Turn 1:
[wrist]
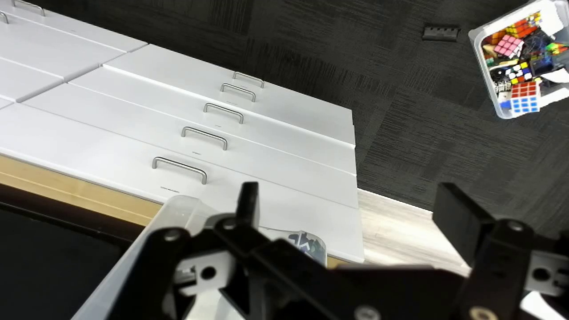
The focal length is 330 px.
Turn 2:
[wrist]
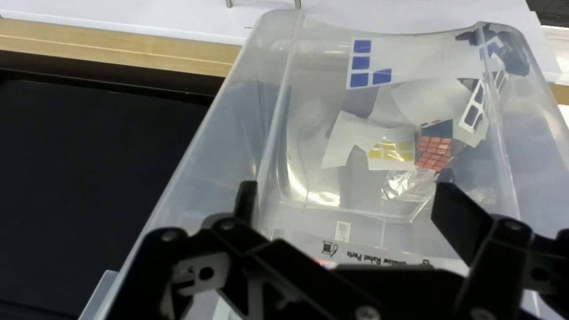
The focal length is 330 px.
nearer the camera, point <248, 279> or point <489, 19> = point <248, 279>
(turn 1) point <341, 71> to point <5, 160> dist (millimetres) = 1078
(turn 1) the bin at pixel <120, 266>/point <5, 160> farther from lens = point <5, 160>
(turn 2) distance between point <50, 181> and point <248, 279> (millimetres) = 369
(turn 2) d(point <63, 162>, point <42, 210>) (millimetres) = 60
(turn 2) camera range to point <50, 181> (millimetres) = 365
